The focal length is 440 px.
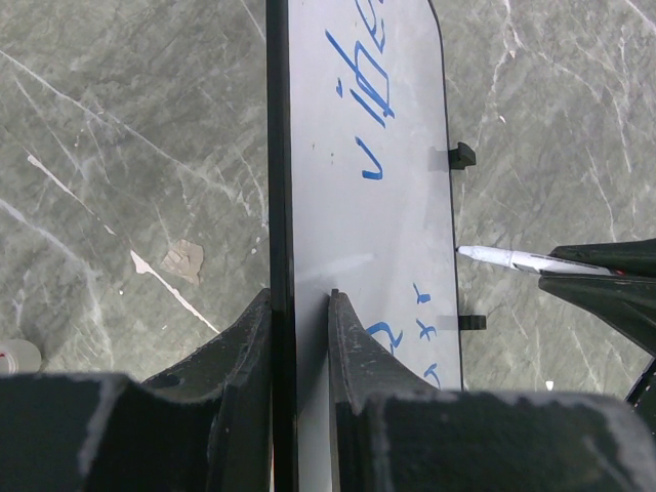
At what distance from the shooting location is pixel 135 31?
0.380 meters

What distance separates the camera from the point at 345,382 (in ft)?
0.250

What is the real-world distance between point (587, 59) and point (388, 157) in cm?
38.7

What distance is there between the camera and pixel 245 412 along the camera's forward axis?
0.071m

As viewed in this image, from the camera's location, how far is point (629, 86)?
48.5 centimetres

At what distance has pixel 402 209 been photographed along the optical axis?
0.246 metres

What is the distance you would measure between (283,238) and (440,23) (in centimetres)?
41.0

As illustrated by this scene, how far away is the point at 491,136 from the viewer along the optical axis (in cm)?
44.0

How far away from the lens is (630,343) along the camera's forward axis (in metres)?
0.444

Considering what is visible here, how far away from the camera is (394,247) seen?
22.6 cm

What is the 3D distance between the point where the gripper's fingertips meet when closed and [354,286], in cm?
2.6

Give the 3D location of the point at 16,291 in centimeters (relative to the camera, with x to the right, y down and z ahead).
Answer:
(-24.0, 3.5, 33.6)

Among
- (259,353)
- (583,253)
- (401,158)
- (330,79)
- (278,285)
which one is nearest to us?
(259,353)

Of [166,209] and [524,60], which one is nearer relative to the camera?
[166,209]

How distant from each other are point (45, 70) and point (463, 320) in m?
0.415

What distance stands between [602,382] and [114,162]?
1.625ft

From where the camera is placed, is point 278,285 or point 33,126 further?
point 33,126

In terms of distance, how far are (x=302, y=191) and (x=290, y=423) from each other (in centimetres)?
6.7

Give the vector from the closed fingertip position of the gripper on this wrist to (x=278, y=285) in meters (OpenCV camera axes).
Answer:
(-0.007, -0.007, -0.025)

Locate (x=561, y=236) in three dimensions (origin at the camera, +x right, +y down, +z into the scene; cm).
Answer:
(23.4, -1.0, 44.3)

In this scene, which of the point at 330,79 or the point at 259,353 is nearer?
the point at 259,353

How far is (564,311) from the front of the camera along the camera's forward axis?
1.421 feet

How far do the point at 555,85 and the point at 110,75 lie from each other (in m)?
0.434

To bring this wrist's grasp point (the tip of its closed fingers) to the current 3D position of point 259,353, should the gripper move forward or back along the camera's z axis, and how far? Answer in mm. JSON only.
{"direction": "back", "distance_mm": 57}

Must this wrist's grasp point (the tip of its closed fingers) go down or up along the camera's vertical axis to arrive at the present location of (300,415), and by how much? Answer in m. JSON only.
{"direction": "down", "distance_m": 0.027}

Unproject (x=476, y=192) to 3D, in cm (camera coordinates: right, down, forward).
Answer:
(14.3, -5.2, 42.9)

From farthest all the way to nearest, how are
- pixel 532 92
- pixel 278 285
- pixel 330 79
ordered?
pixel 532 92 > pixel 330 79 > pixel 278 285
